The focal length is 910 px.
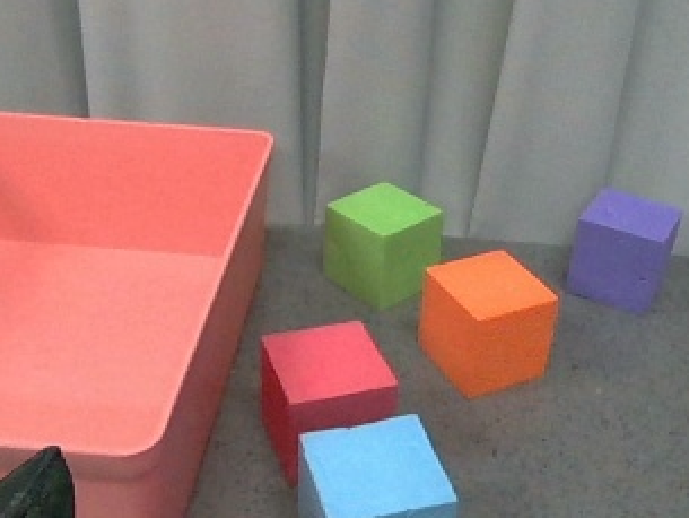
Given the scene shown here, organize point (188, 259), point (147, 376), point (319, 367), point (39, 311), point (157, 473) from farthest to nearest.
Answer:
point (188, 259)
point (39, 311)
point (147, 376)
point (319, 367)
point (157, 473)

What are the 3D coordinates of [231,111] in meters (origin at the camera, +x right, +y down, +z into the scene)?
(-0.085, -0.111, 0.695)

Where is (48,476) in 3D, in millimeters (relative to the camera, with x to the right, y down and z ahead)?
(-30, 22, 90)

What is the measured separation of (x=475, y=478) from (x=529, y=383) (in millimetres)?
99

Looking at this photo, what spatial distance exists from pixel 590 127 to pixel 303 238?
23.3 cm

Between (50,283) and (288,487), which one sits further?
(50,283)

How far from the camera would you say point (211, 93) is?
0.689 m

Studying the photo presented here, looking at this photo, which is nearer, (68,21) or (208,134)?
(208,134)

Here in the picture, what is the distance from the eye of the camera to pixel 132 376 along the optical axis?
1.814 ft

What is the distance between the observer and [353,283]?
646 mm

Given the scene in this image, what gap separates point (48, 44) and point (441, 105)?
0.301 meters

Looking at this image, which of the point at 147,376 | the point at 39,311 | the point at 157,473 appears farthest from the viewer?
the point at 39,311

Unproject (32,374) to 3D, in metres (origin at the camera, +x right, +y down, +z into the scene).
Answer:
(-0.191, 0.071, 0.552)

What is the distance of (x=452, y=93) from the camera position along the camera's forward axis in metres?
0.681

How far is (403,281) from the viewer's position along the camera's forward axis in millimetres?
636

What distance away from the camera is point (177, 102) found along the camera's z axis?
2.284 ft

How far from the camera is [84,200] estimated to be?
66.3cm

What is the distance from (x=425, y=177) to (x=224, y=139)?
171mm

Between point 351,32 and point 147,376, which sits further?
point 351,32

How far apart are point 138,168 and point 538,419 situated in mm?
326

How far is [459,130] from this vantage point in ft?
2.278

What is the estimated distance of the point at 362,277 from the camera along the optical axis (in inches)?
25.05

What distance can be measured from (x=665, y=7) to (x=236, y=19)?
0.301m
